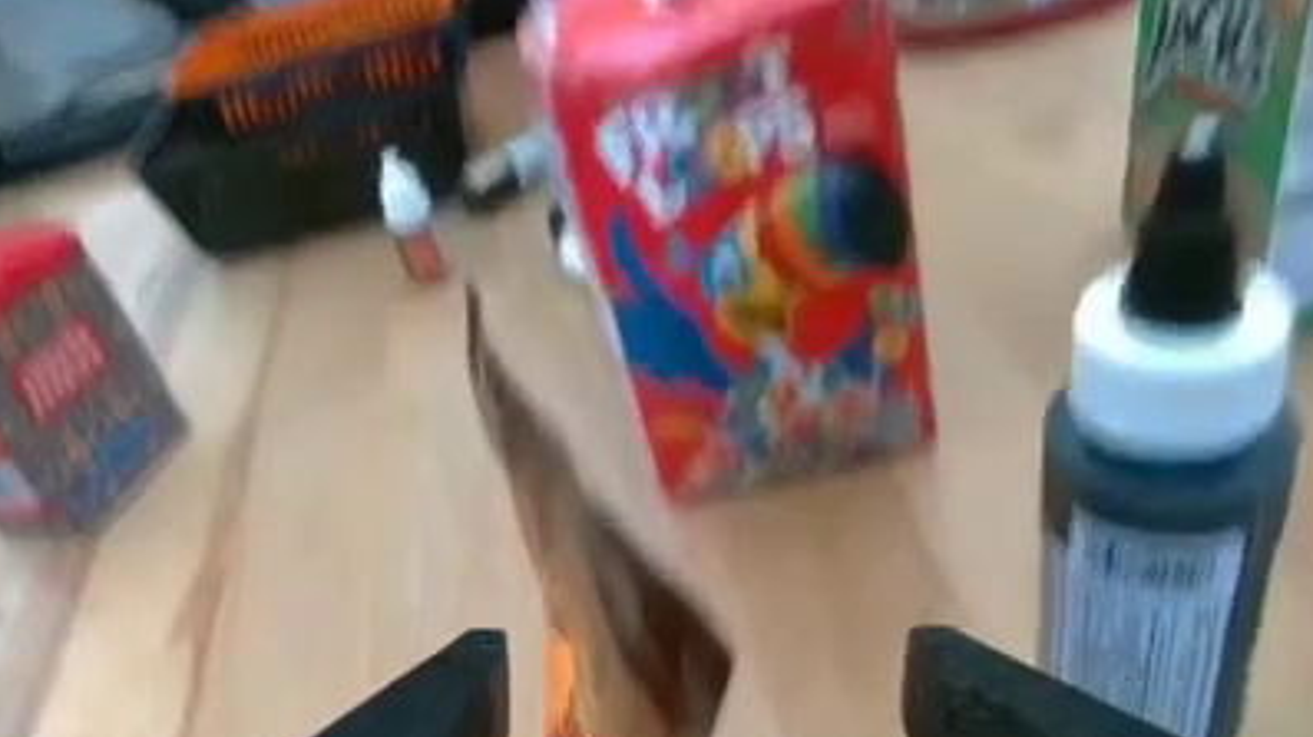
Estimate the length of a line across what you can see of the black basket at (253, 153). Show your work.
Actual span ~ 13.8 cm
Edges: (151, 190), (461, 106)
Apparent span = sqrt((461 - 151)**2 + (190 - 106)**2) = 321 px
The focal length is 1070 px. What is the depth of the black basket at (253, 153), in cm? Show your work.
Distance from the camera = focal length * actual span / apparent span = 1070 * 13.8 / 321 = 46.0 cm
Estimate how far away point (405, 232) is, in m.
0.413
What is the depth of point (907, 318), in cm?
25.3
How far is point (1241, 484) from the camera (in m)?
0.145
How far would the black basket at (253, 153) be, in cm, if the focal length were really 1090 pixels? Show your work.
Distance from the camera = focal length * actual span / apparent span = 1090 * 13.8 / 321 = 46.9 cm
